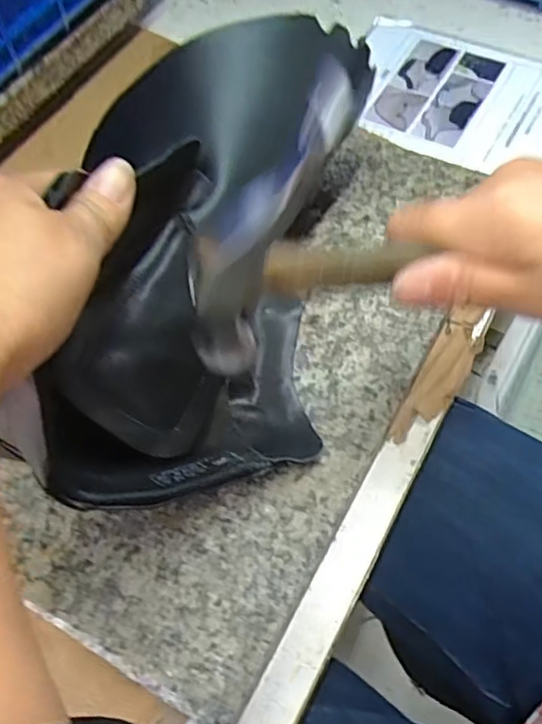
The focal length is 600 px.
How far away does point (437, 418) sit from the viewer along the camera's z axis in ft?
1.216

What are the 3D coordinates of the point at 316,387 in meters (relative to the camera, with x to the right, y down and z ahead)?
(0.028, 0.015, 0.362)

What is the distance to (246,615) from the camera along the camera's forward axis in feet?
0.982

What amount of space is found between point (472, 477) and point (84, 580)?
25.5cm

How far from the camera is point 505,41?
0.555 m

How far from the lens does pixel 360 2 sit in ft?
1.982

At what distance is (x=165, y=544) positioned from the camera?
0.321 meters

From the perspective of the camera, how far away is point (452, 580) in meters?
0.391

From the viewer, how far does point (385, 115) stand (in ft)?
1.697

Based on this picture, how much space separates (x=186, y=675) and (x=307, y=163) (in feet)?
0.800

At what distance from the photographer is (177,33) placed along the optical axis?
2.003 feet

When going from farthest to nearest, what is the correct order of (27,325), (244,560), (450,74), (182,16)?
(182,16), (450,74), (244,560), (27,325)

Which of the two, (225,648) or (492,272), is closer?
(492,272)

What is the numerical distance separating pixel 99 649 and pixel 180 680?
0.045 m

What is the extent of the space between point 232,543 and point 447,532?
15.7cm

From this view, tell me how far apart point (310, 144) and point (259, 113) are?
6.85 inches

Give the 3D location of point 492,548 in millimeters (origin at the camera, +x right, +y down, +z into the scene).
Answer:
(145, 122, 383)

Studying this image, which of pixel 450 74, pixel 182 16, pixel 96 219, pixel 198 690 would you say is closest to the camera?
pixel 96 219

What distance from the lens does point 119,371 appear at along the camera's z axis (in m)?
0.303

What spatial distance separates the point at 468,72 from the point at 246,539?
45.8cm

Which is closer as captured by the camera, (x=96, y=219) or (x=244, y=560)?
(x=96, y=219)

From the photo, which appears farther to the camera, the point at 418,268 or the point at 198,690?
the point at 198,690

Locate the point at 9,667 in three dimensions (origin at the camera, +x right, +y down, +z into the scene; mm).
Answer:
(-62, 72, 141)
